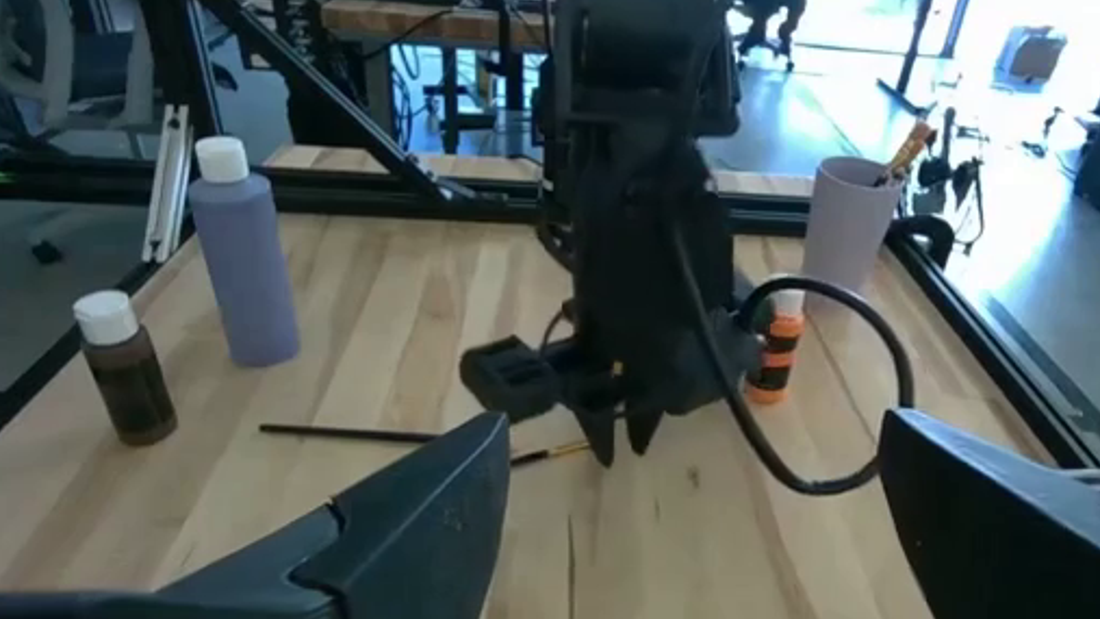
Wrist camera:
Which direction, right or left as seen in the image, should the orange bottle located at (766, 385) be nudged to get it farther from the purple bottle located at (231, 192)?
Right.
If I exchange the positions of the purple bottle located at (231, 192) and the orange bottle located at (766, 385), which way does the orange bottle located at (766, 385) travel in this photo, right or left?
Left.
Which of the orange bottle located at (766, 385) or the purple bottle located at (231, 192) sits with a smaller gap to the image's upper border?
The purple bottle.
